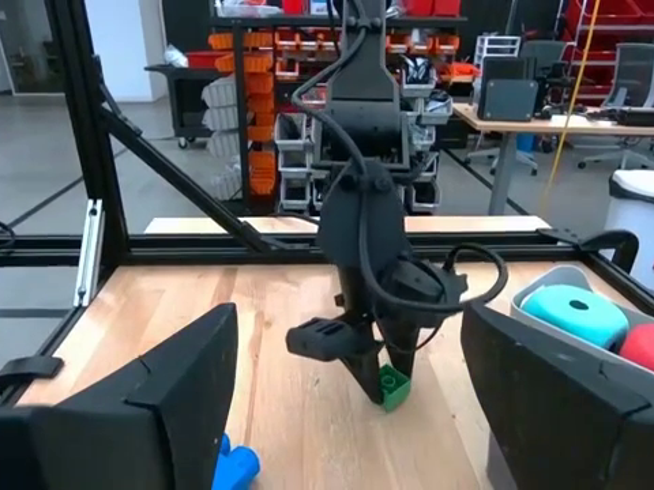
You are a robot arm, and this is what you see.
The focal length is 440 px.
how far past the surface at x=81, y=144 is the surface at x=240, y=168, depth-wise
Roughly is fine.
210 centimetres
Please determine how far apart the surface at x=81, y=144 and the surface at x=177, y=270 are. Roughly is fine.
21 centimetres
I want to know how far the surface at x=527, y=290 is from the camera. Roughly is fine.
47 centimetres
